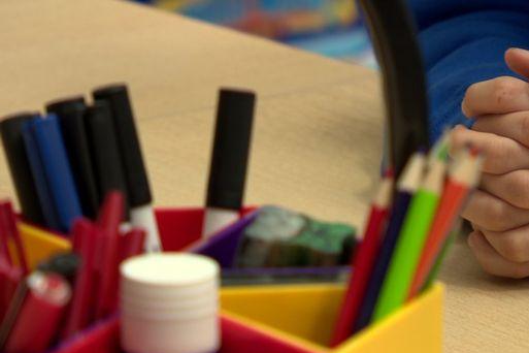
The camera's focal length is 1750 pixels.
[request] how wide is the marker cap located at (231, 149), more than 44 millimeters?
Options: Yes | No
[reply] No
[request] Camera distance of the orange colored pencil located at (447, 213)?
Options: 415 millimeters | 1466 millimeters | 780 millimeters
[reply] 780 millimeters
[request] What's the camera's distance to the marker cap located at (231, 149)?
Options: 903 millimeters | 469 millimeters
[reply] 903 millimeters
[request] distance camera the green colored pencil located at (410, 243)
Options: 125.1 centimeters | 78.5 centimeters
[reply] 78.5 centimeters
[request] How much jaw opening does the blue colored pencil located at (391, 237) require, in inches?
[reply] 0.2 inches
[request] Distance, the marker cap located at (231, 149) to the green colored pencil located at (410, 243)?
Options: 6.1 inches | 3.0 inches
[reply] 6.1 inches
